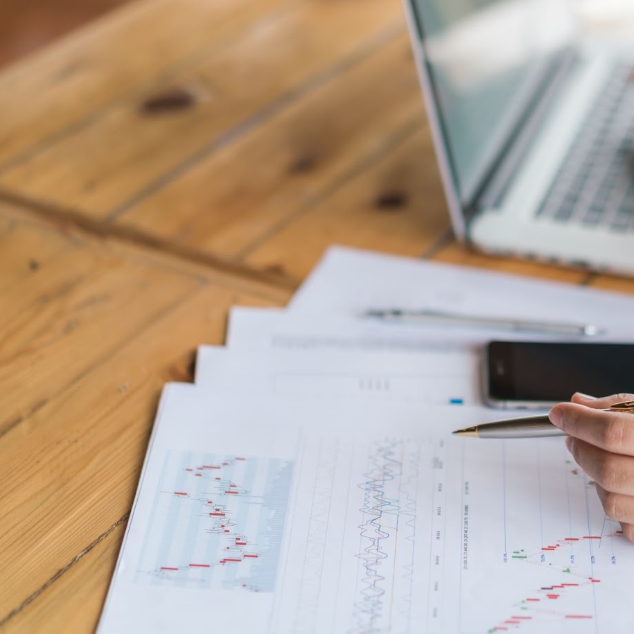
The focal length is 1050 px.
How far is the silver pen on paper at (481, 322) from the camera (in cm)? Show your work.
Edge pixels: (364, 311), (598, 333)
True span: about 19.2 cm
Span in the image = sqrt((598 - 364)^2 + (333 - 311)^2) = 235 px
Depth = focal length * true span / span in the image = 1050 * 19.2 / 235 = 85.8 cm
